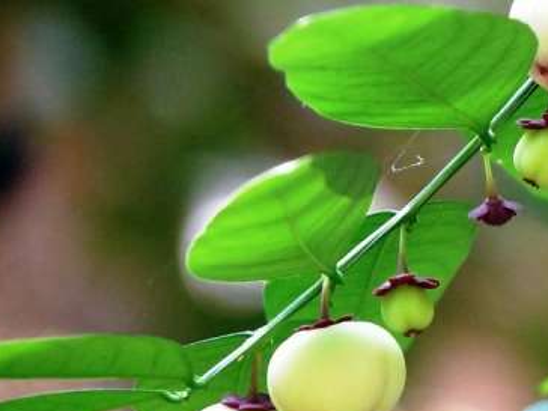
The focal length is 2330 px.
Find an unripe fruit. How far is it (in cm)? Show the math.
Pixel: (337, 377)
Edges: (268, 390), (405, 363)
Apparent size = sqrt((405 - 268)^2 + (390 - 363)^2) = 140 px
Actual size: about 1.5 cm
Distance = focal length * actual size / apparent size = 2330 * 1.5 / 140 = 25.0 cm
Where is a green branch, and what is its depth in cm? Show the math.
Pixel: (378, 234)
Edges: (194, 384), (535, 89)
Apparent size = sqrt((535 - 194)^2 + (384 - 89)^2) = 451 px
Actual size: about 5.3 cm
Distance = focal length * actual size / apparent size = 2330 * 5.3 / 451 = 27.4 cm
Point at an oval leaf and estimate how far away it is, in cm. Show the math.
Pixel: (286, 220)
Edges: (191, 271), (378, 172)
Apparent size = sqrt((378 - 191)^2 + (271 - 172)^2) = 212 px
Actual size: about 2.2 cm
Distance = focal length * actual size / apparent size = 2330 * 2.2 / 212 = 24.2 cm
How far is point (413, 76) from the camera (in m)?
0.25
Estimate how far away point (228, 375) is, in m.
0.28
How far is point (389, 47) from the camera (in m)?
0.24
